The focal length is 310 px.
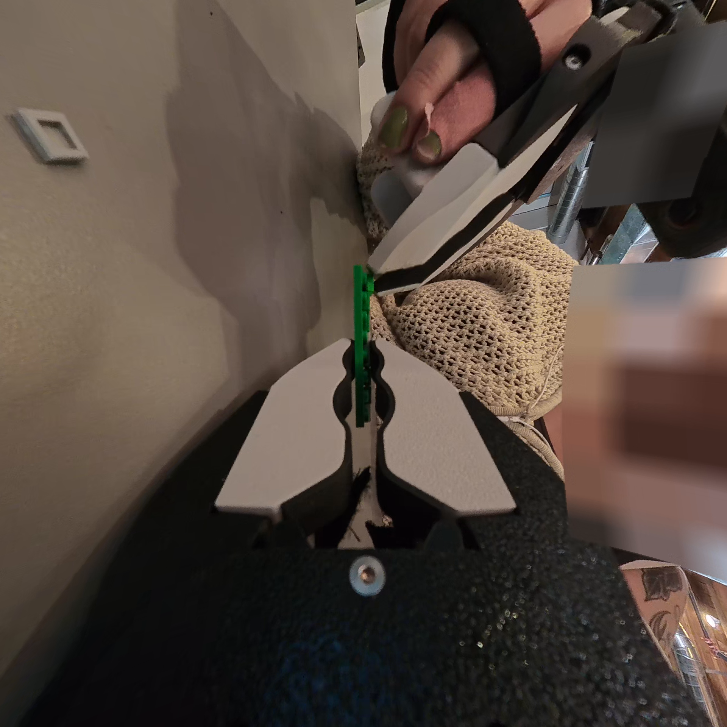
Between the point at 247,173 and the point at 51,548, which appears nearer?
the point at 51,548

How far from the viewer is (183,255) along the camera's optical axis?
92 mm

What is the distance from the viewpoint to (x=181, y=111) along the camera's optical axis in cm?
10.0

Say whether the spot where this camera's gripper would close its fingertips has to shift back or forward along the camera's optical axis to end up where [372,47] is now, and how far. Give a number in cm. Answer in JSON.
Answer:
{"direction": "forward", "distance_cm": 283.3}

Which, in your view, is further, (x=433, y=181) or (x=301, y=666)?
(x=433, y=181)

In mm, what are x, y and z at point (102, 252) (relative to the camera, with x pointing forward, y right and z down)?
(69, -59, -25)

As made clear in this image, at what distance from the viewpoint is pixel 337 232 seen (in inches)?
9.78

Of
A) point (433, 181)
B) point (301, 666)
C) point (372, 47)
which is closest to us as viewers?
point (301, 666)

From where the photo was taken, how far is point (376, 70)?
3.16 metres

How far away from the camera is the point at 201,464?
0.07 meters

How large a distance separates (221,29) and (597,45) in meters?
0.14

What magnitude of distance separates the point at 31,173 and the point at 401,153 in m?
0.11

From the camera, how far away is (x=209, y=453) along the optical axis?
7.5 cm

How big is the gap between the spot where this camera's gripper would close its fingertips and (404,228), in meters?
0.05

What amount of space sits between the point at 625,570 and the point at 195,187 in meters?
0.41

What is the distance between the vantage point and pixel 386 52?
0.17 m

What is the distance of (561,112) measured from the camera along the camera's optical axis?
4.13 inches

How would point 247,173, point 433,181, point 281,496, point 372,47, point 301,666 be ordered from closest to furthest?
point 301,666 → point 281,496 → point 433,181 → point 247,173 → point 372,47

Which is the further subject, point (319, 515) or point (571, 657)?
point (319, 515)

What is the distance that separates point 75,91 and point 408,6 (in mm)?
143

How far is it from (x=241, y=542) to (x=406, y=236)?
4.26 inches

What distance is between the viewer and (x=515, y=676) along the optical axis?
0.04m

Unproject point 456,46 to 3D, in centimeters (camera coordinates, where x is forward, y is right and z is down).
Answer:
(11.0, 3.4, -11.5)

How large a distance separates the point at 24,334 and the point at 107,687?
0.185 feet

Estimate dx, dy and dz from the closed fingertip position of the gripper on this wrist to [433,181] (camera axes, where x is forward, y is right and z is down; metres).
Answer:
(-0.032, 0.024, -0.057)

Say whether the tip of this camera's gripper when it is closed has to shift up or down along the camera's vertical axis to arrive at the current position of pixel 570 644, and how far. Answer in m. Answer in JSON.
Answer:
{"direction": "down", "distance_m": 0.048}

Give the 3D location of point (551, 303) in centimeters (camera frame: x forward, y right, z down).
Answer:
(30.4, 18.8, -6.0)
